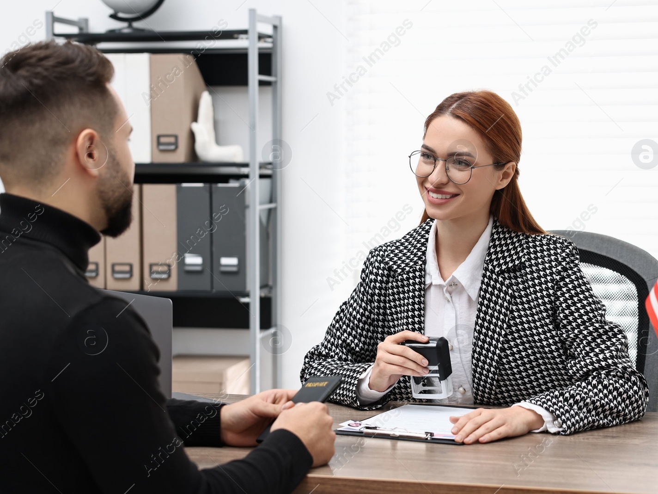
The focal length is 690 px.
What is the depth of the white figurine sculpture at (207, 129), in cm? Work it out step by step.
Opposite edges: (202, 92), (243, 161)
Real size ≈ 33.3 cm
Size in the image = √((243 - 202)² + (161 - 92)²) = 80 px
Depth = focal length × real size / size in the image = 690 × 33.3 / 80 = 287.2 cm
